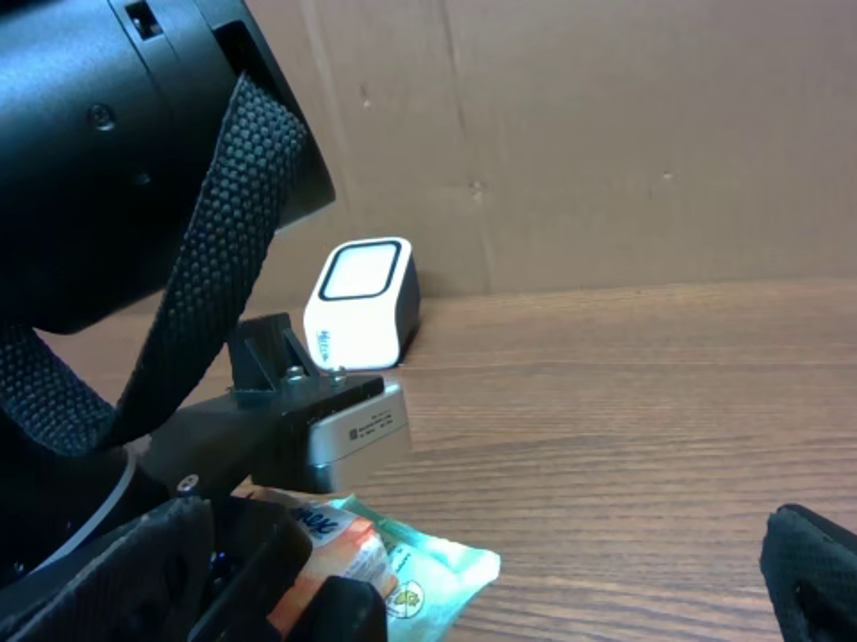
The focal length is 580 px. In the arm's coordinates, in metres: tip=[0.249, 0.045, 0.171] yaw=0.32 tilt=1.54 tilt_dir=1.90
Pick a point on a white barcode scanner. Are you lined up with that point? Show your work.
White barcode scanner: pixel (361, 311)
Where the gripper would land if lowered straight down: below the picture
Error right in the picture ≈ -0.139 m
Error up in the picture ≈ 0.395 m
Picture right, in the arm's axes = (cos(yaw), sin(yaw)) = (cos(0.32), sin(0.32)) = (0.949, 0.315)
Picture up, in the arm's axes = (-sin(yaw), cos(yaw)) = (-0.315, 0.949)
Move = error right × picture right + error up × picture up = -0.139 × (0.949, 0.315) + 0.395 × (-0.315, 0.949) = (-0.256, 0.331) m
Target = tip + move = (0.249, 0.045) + (-0.256, 0.331) = (-0.007, 0.376) m
Length of the move = √((-0.256)² + 0.331²) = 0.418 m
Lined up (within 0.02 m)? 0.418 ≥ 0.02, so no
